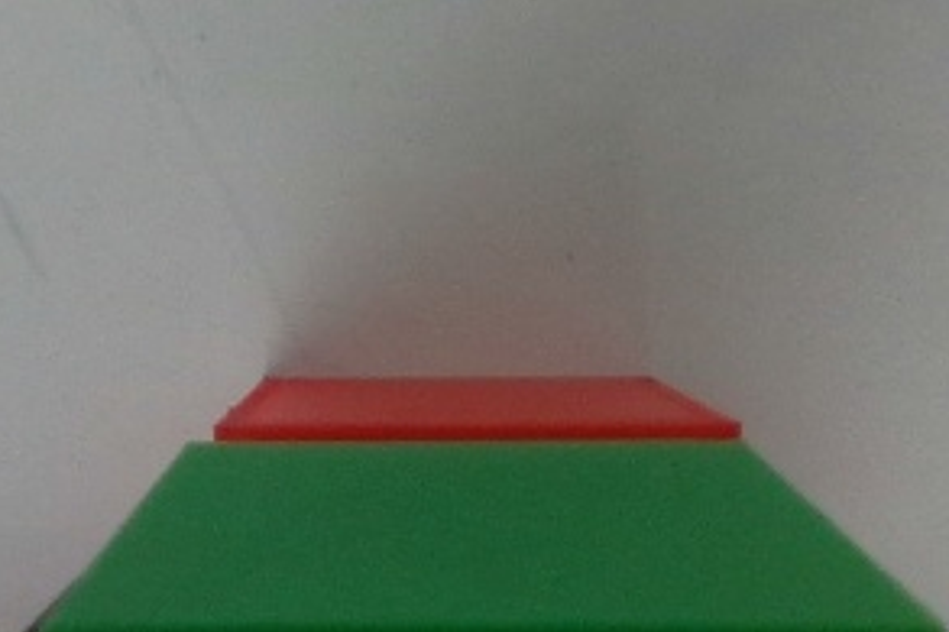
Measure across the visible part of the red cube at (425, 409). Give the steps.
Physical size ≈ 5.8 cm
Opposite edges: (231, 409), (714, 409)
Size in pixels = 714 - 231 = 483 px
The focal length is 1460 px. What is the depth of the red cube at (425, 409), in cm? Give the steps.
Distance from the camera = focal length · physical size / size in pixels = 1460 · 5.8 / 483 = 17.5 cm
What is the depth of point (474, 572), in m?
0.103
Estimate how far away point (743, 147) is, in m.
0.183
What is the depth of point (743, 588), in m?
0.100
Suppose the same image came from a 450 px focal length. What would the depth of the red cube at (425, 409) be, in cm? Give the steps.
Distance from the camera = focal length · physical size / size in pixels = 450 · 5.8 / 483 = 5.4 cm
